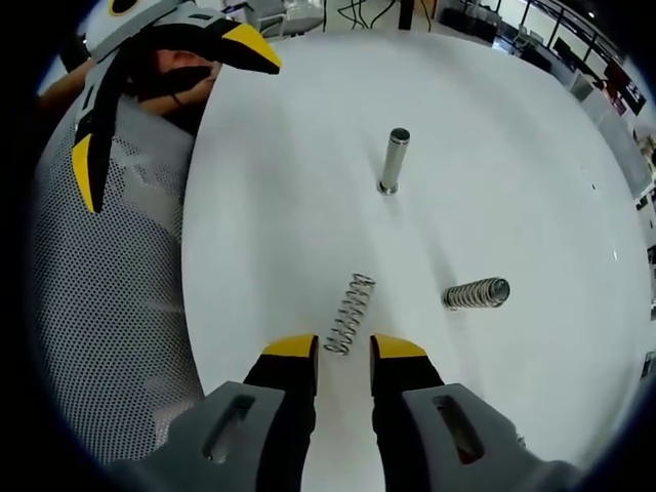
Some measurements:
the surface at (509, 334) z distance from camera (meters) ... 0.117
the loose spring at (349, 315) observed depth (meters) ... 0.133
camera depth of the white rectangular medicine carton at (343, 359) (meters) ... White rectangular medicine carton not found.
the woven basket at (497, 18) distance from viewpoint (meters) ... Not in frame.
